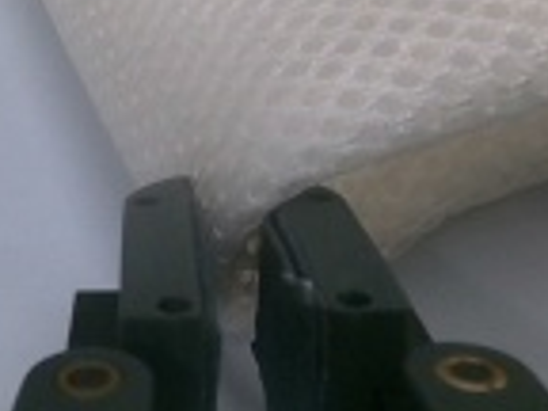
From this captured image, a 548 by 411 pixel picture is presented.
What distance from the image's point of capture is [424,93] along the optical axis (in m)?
0.102

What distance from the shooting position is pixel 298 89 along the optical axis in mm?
103

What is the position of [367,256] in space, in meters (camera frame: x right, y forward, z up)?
(0.009, 0.084, -0.005)

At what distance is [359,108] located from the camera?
10.1 cm

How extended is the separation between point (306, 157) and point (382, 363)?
3.2 cm

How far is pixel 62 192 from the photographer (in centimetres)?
14.9

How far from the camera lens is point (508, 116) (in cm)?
10.7

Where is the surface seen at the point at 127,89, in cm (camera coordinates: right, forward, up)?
(-2.3, 12.7, 1.8)

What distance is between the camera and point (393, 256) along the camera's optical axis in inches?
6.11

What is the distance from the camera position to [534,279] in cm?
16.1

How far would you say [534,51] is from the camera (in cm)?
10.6

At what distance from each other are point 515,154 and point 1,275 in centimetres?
9.0

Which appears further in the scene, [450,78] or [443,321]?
[443,321]

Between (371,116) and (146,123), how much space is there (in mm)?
35

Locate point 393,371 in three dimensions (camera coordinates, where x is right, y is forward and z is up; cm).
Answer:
(1.0, 7.4, -1.4)

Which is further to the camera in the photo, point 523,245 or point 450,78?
point 523,245

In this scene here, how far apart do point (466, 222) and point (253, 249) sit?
0.075 m

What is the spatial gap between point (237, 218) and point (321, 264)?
2.1 centimetres

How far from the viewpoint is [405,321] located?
0.075 m
